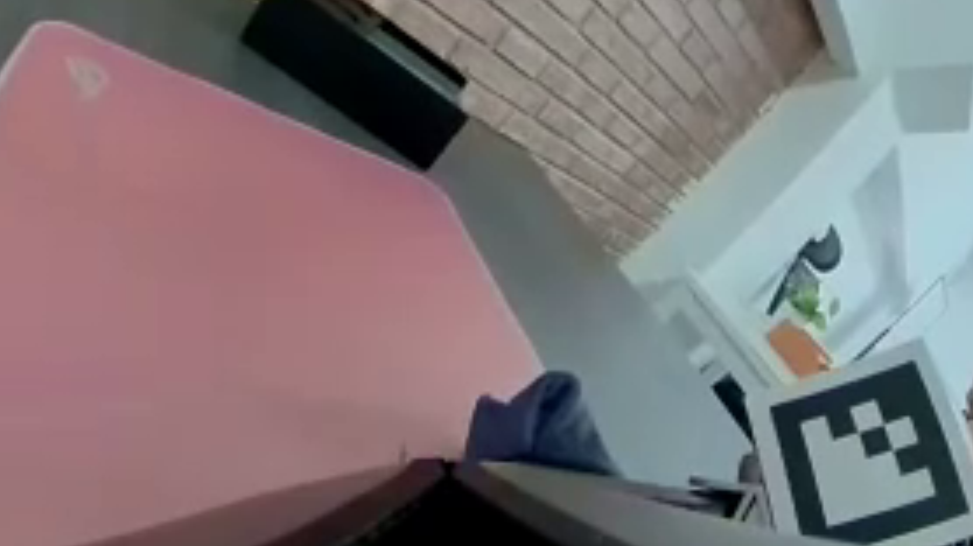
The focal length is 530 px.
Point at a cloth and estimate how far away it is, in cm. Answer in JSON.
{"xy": [537, 418], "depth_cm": 24.0}
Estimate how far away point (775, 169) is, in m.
1.269
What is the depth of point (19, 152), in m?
0.225
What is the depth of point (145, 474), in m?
0.164
